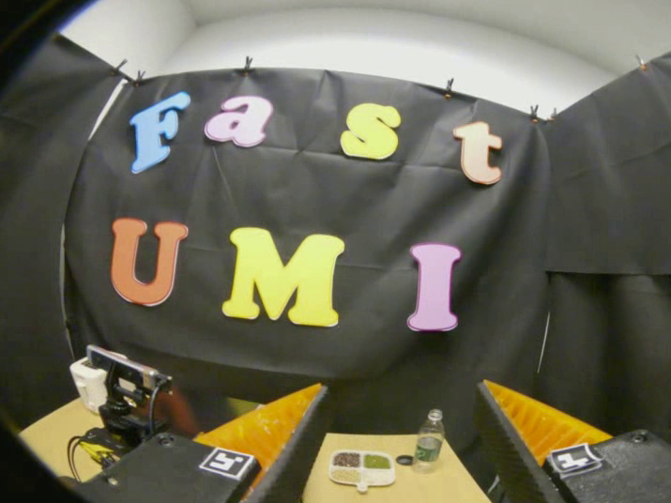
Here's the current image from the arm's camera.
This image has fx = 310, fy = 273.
* **pixel (518, 114) distance from viewpoint (mm):** 966
* **pixel (366, 248) depth (from camera) (mm):** 906
* **3D dist pixel (388, 393) to pixel (339, 257) (mm):** 518
